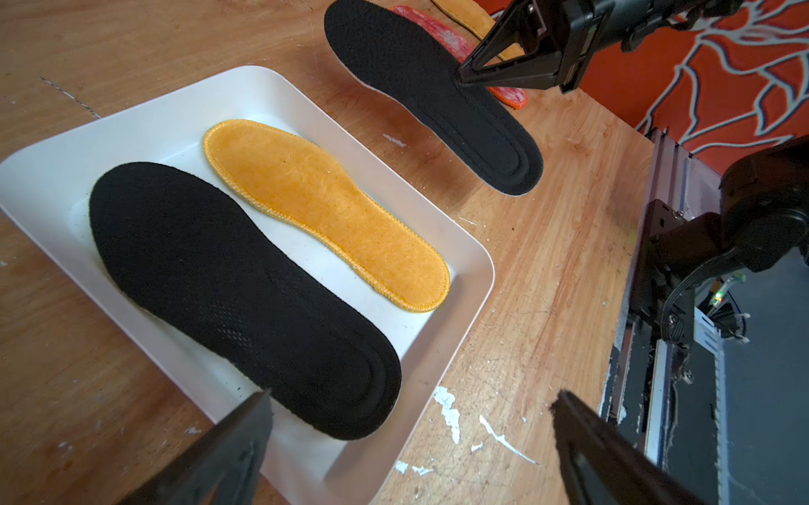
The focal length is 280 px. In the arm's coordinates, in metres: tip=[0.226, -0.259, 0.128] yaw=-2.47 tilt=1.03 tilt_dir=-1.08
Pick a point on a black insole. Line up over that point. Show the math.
Black insole: pixel (189, 258)
Spot straight below the gripper: (366, 412)
Offset right in the image ≈ -0.119 m
Offset up in the image ≈ 0.079 m
Image right, in the arm's axes = (cos(yaw), sin(yaw)) = (cos(-2.47), sin(-2.47)) = (-0.783, -0.622)
Image up, in the arm's axes = (-sin(yaw), cos(yaw)) = (0.622, -0.783)
Move = offset right · image right + offset up · image up = -0.119 · (-0.783, -0.622) + 0.079 · (0.622, -0.783) = (0.142, 0.012) m
New position = tip + move = (0.226, -0.259) + (0.142, 0.012) = (0.368, -0.247) m
Distance to move = √(0.142² + 0.012²) = 0.143 m
Lined up before moving (within 0.02 m)? 0.143 ≥ 0.02, so no
